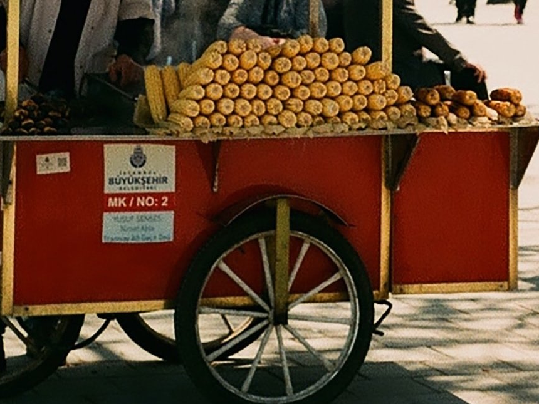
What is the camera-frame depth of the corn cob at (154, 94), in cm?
669.5
